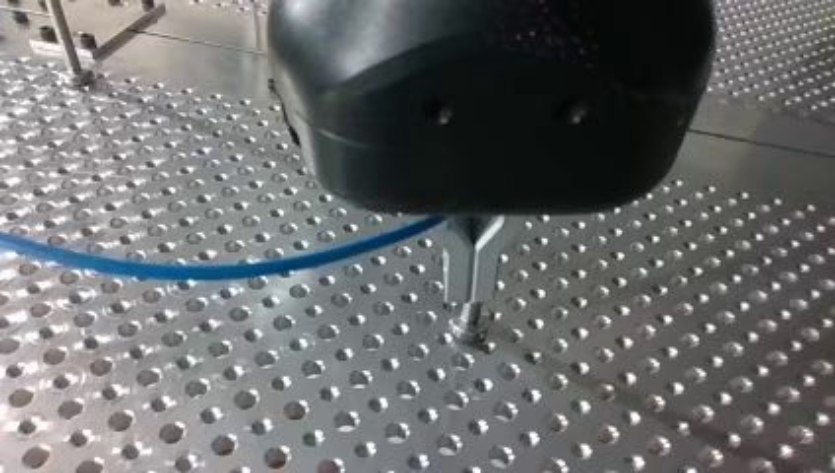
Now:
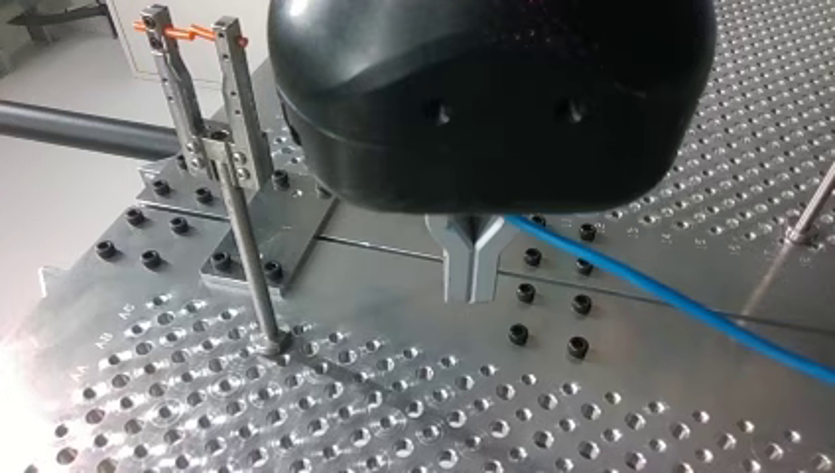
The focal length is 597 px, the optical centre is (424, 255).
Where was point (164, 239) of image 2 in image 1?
[6, 25]
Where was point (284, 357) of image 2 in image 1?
[85, 88]
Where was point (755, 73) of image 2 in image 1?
out of view
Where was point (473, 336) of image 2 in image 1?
[240, 85]
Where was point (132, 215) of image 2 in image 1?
out of view
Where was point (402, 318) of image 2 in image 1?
[187, 73]
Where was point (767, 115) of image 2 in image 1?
out of view
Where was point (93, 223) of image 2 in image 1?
out of view
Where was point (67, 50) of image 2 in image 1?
out of view
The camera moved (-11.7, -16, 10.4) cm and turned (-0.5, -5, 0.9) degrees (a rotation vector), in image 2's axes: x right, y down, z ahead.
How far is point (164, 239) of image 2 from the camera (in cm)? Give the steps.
Match in image 1: (6, 25)
Lens distortion: small
Corrected for the turn = (6, 25) rotated by (0.5, 5, -0.9) degrees = (75, 38)
Disparity in y = 38 - 239 = -201 px
Pixels from centre = 38 - 255 = -217 px
Depth = (focal length × move down - pixels from centre × move ahead) / disparity = (597 × (-16) - (-217) × 10.4) / (-201) = (-9552 - (-2256.8)) / (-201) = -7295.2 / (-201) = 36.3 cm
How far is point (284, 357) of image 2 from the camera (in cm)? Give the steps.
Match in image 1: (85, 88)
Lens distortion: small
Corrected for the turn = (85, 88) rotated by (0.5, 5, -0.9) degrees = (148, 95)
Disparity in y = 95 - 357 = -262 px
Pixels from centre = 95 - 255 = -160 px
Depth = (focal length × move down - pixels from centre × move ahead) / disparity = (597 × (-16) - (-160) × 10.4) / (-262) = (-9552 - (-1664)) / (-262) = -7888 / (-262) = 30.1 cm
